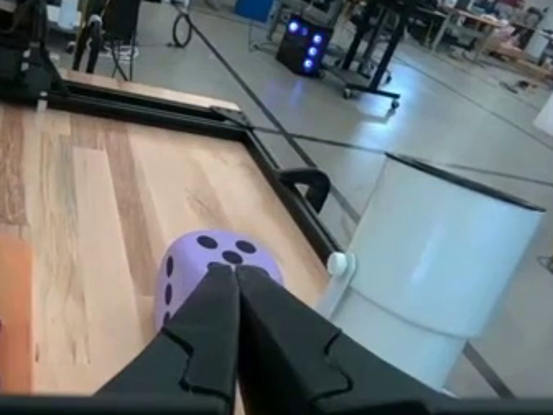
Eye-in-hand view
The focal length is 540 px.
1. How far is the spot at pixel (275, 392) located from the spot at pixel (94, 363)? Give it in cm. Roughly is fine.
Roughly 34 cm
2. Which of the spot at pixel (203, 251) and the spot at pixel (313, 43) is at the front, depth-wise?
The spot at pixel (203, 251)
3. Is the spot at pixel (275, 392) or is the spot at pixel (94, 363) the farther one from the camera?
The spot at pixel (94, 363)
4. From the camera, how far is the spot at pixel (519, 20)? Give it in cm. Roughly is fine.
Roughly 564 cm
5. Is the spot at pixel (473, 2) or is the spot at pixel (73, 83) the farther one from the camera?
The spot at pixel (473, 2)
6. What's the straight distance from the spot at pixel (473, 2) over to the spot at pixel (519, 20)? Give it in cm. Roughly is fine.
Roughly 46 cm
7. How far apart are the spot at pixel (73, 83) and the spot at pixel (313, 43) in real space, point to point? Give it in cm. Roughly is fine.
Roughly 420 cm
